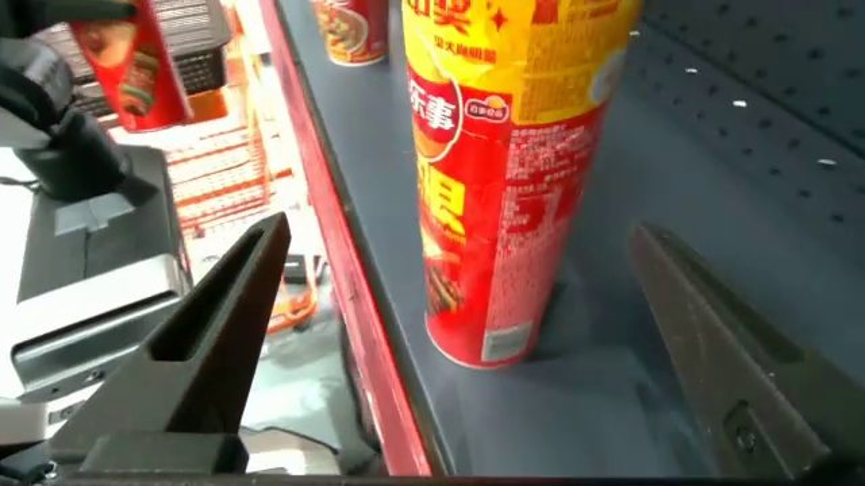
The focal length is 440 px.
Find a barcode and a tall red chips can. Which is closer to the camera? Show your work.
Barcode: at (506, 342), depth ~ 22.9 cm
Tall red chips can: at (346, 34), depth ~ 42.8 cm
Depths: 22.9 < 42.8
Closer: barcode
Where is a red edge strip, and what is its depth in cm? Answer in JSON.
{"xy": [407, 461], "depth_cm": 24.4}
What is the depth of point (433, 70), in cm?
12.5
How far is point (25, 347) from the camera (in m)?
0.389
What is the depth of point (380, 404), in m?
0.270
